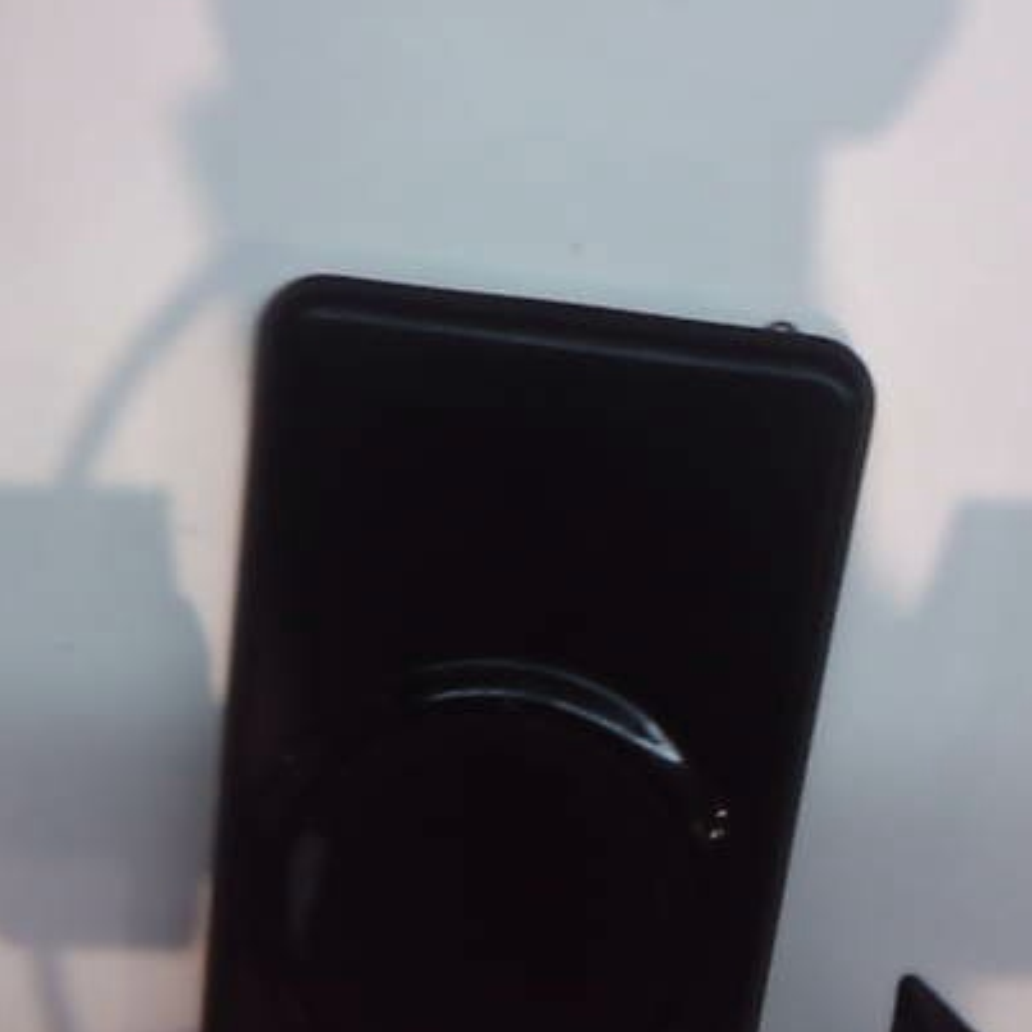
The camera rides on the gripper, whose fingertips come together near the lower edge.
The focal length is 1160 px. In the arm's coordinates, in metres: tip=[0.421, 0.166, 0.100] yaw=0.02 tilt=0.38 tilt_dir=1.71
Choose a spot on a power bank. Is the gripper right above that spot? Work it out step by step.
Power bank: pixel (526, 756)
Going straight down, the gripper lands at: (485, 805)
Offset right in the image ≈ 0.004 m
Offset up in the image ≈ 0.006 m
Image right, in the arm's axes = (cos(yaw), sin(yaw)) = (cos(0.02), sin(0.02)) = (1.000, 0.020)
Image up, in the arm's axes = (-sin(yaw), cos(yaw)) = (-0.020, 1.000)
Move = offset right × image right + offset up × image up = 0.004 × (1.000, 0.020) + 0.006 × (-0.020, 1.000) = (0.004, 0.006) m
New position = tip + move = (0.421, 0.166) + (0.004, 0.006) = (0.425, 0.172) m
Length of the move = √(0.004² + 0.006²) = 0.007 m
Lined up (within 0.02 m)? 0.007 < 0.02, so yes
